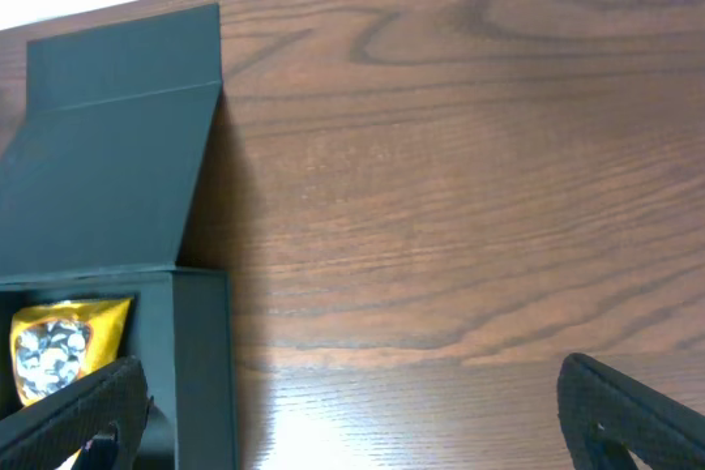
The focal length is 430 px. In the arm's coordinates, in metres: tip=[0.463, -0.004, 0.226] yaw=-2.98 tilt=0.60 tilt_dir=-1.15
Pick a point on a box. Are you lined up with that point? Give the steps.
Box: pixel (69, 230)
Spot straight below the gripper: (399, 322)
Offset right in the picture ≈ -0.235 m
Offset up in the picture ≈ 0.066 m
Picture right, in the arm's axes = (cos(yaw), sin(yaw)) = (cos(-2.98), sin(-2.98)) = (-0.987, -0.161)
Picture up, in the arm's axes = (-sin(yaw), cos(yaw)) = (0.161, -0.987)
Move = offset right × picture right + offset up × picture up = -0.235 × (-0.987, -0.161) + 0.066 × (0.161, -0.987) = (0.243, -0.027) m
Target = tip + move = (0.463, -0.004) + (0.243, -0.027) = (0.706, -0.031) m
Distance to move = √(0.243² + (-0.027)²) = 0.244 m
Lined up (within 0.02 m)? 0.244 ≥ 0.02, so no
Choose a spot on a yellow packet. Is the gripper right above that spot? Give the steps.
Yellow packet: pixel (67, 332)
Spot straight below the gripper: (399, 322)
Offset right in the picture ≈ -0.258 m
Offset up in the picture ≈ -0.011 m
Picture right, in the arm's axes = (cos(yaw), sin(yaw)) = (cos(-2.98), sin(-2.98)) = (-0.987, -0.161)
Picture up, in the arm's axes = (-sin(yaw), cos(yaw)) = (0.161, -0.987)
Move = offset right × picture right + offset up × picture up = -0.258 × (-0.987, -0.161) + (-0.011) × (0.161, -0.987) = (0.253, 0.052) m
Target = tip + move = (0.463, -0.004) + (0.253, 0.052) = (0.716, 0.048) m
Distance to move = √(0.253² + 0.052²) = 0.258 m
Lined up (within 0.02 m)? 0.258 ≥ 0.02, so no
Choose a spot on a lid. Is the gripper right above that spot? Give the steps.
Lid: pixel (81, 208)
Spot straight below the gripper: (399, 322)
Offset right in the picture ≈ -0.234 m
Offset up in the picture ≈ 0.084 m
Picture right, in the arm's axes = (cos(yaw), sin(yaw)) = (cos(-2.98), sin(-2.98)) = (-0.987, -0.161)
Picture up, in the arm's axes = (-sin(yaw), cos(yaw)) = (0.161, -0.987)
Move = offset right × picture right + offset up × picture up = -0.234 × (-0.987, -0.161) + 0.084 × (0.161, -0.987) = (0.244, -0.045) m
Target = tip + move = (0.463, -0.004) + (0.244, -0.045) = (0.707, -0.049) m
Distance to move = √(0.244² + (-0.045)²) = 0.248 m
Lined up (within 0.02 m)? 0.248 ≥ 0.02, so no
